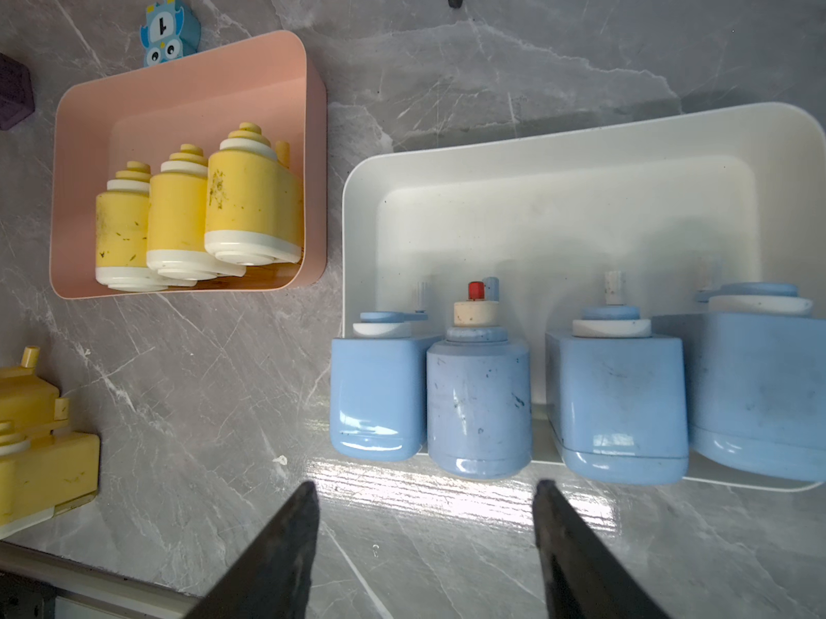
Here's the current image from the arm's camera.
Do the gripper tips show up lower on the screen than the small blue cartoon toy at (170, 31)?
yes

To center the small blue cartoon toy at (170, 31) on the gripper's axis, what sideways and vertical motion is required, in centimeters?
left by 24.4 / up by 15.5

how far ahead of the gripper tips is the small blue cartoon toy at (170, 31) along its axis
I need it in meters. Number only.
0.332

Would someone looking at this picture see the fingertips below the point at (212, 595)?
no

